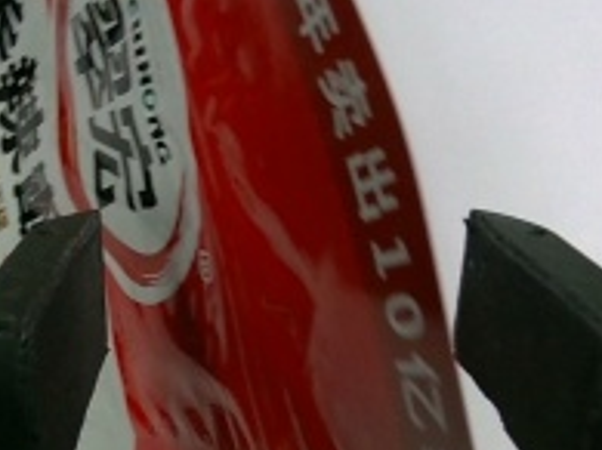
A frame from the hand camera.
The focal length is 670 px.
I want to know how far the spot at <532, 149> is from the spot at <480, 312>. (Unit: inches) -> ~10.1 inches
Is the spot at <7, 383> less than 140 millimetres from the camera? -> Yes.
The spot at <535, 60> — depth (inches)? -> Depth: 14.0 inches.
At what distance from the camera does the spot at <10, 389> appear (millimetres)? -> Its depth is about 69 millimetres.
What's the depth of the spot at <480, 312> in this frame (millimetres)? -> The camera is 104 millimetres from the spot at <480, 312>.
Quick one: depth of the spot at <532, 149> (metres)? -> The camera is 0.341 metres from the spot at <532, 149>.
